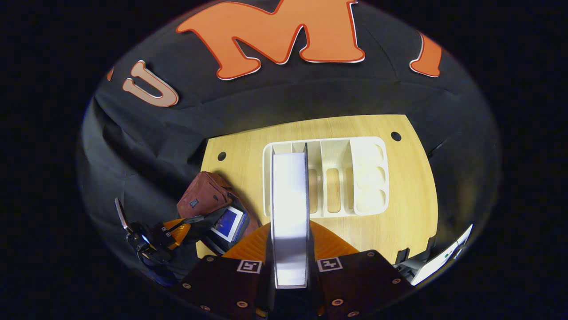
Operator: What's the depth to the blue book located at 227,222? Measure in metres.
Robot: 0.500 metres
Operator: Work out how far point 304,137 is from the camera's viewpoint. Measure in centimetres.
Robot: 61.2 centimetres
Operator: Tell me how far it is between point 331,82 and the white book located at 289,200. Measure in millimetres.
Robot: 400 millimetres
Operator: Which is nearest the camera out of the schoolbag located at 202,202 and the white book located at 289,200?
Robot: the white book
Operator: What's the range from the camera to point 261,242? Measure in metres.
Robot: 0.103 metres
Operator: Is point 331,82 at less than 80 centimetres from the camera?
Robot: yes
